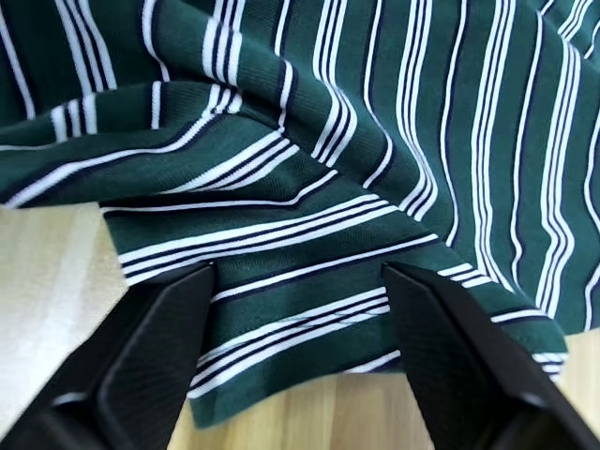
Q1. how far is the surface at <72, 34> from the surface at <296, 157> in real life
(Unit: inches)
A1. 3.1 inches.

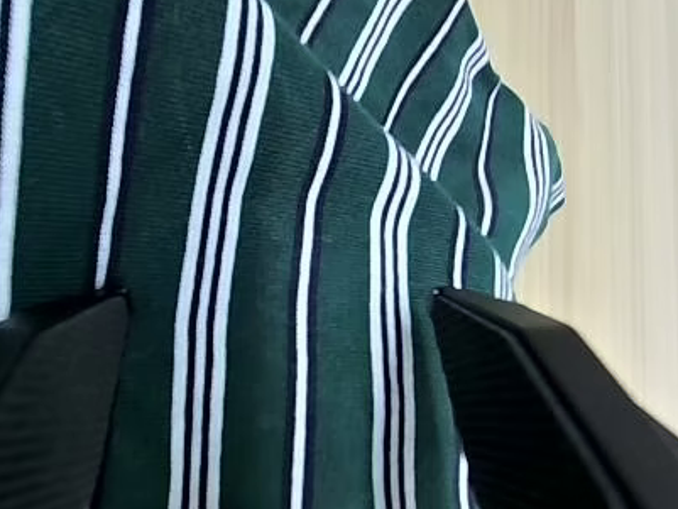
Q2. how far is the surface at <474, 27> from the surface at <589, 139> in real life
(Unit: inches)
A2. 4.8 inches.

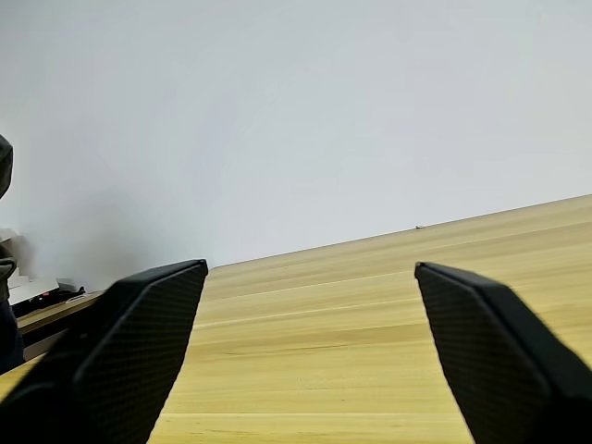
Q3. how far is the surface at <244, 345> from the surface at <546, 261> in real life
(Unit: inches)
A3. 16.3 inches.

